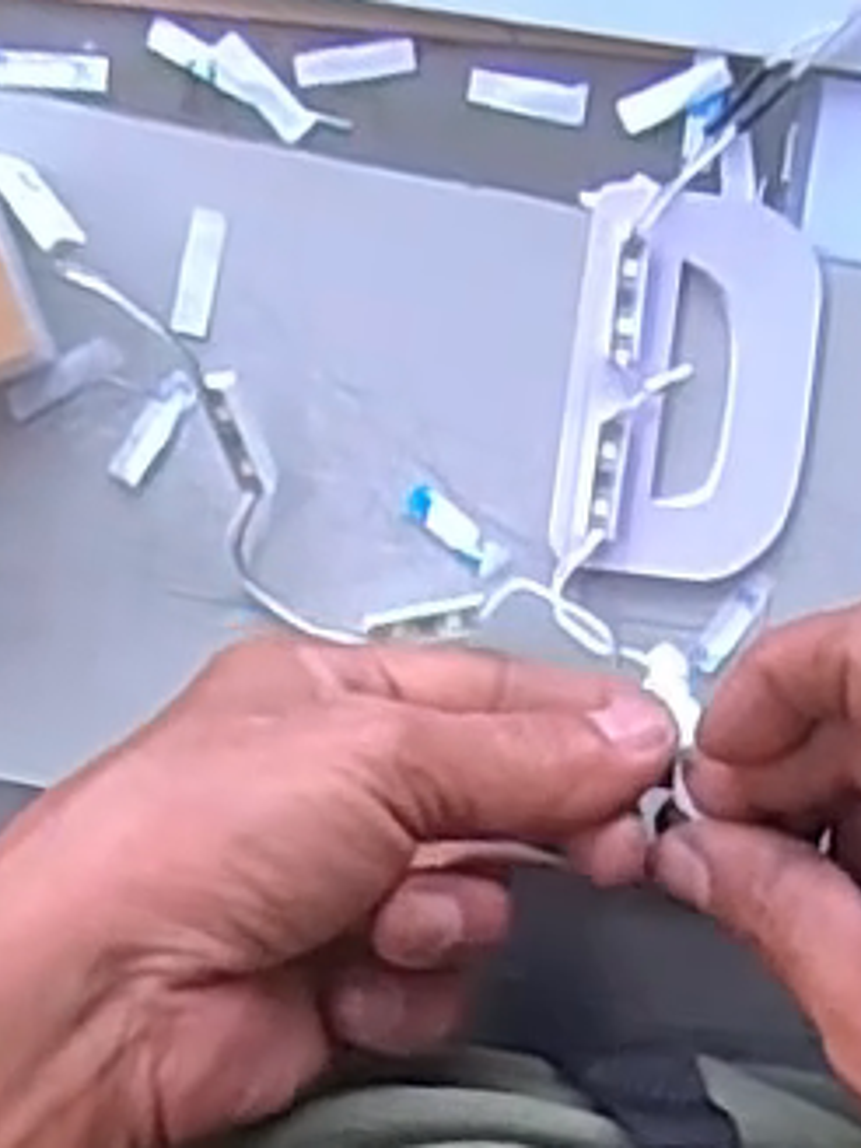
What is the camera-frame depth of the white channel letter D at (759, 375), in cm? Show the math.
Edges: (713, 194), (672, 581)
True size parallel to the image plane ≈ 8.3 cm
Size in the image = √((713 - 672)² + (581 - 194)²) = 389 px
Focal length ≈ 2010 px
Distance from the camera = focal length · true size / size in the image = 2010 · 8.3 / 389 = 42.9 cm
